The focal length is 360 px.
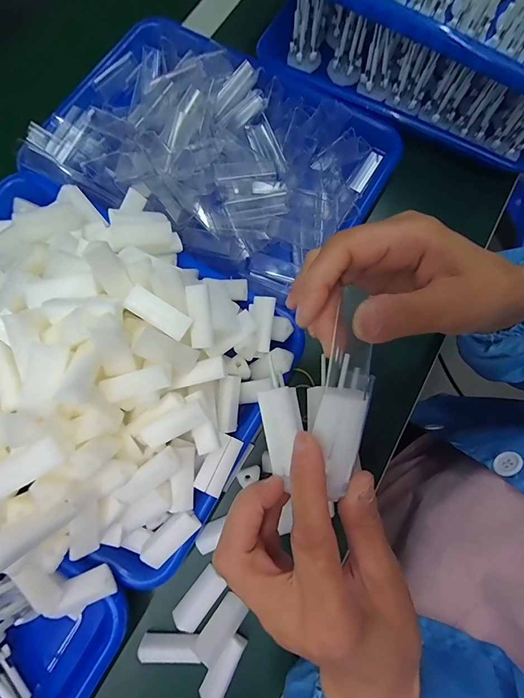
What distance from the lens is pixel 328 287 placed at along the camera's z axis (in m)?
0.169

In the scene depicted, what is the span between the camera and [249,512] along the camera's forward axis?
169 mm

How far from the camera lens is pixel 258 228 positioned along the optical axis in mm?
340

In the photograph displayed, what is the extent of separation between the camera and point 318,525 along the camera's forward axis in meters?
0.155

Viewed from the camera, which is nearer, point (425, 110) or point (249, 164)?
point (249, 164)

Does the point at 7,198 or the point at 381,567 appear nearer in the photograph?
the point at 381,567

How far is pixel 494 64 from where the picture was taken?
31.0 centimetres

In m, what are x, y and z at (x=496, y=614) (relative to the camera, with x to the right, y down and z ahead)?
(0.140, 0.159, 0.217)

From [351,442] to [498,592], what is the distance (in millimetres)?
154

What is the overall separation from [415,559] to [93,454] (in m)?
0.245

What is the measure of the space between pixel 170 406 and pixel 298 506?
5.34 inches

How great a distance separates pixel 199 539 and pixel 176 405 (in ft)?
0.386

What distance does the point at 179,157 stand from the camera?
1.140 ft

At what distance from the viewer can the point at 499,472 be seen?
268mm

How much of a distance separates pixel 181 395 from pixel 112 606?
15.5 cm

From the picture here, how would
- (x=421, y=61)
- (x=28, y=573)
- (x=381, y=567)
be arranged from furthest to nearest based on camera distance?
(x=421, y=61)
(x=28, y=573)
(x=381, y=567)

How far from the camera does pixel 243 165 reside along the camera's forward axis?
1.151ft

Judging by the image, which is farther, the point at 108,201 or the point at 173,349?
the point at 108,201

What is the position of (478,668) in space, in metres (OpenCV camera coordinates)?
(0.119, 0.175, 0.198)

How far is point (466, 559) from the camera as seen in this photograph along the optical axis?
24.8 cm

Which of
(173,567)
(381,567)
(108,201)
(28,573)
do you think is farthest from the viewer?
(108,201)

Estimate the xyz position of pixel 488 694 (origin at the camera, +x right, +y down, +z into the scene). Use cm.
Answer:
(11.5, 17.6, 18.5)

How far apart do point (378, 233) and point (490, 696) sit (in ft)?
0.784
